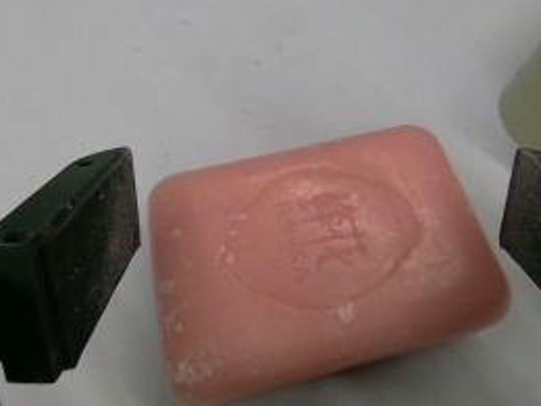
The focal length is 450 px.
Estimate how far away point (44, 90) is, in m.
0.163
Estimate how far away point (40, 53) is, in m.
0.173
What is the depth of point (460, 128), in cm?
15.2
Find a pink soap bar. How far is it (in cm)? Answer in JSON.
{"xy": [327, 269], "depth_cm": 10.4}
